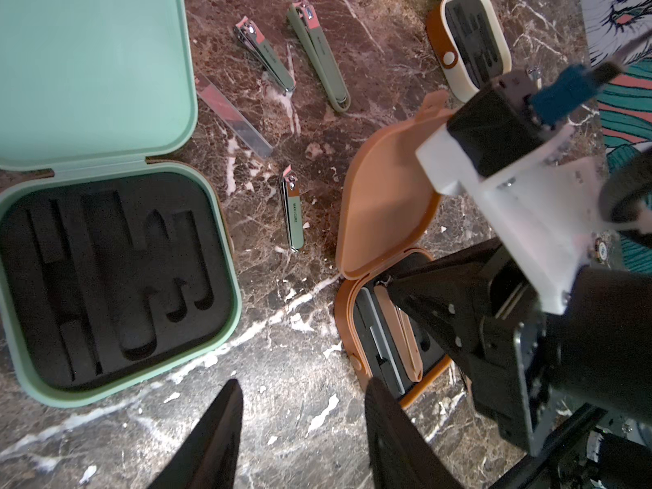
In this camera frame, the fingers aim at the metal strip at [234, 116] once they move up.
Moving straight along its axis, the tool tip reaches the level of the grey file at [381, 347] after 9.8 centimetres.
Along the tool axis, the metal strip at [234, 116] sits beyond the tool tip by 15.3 centimetres.
The remaining forward travel before the fingers are even with the mint green case at [107, 288] is 6.0 centimetres.
From the hand's current position, the grey file at [381, 347] is to the right.
Horizontally, the mint green case at [107, 288] is offset from the gripper to the left.
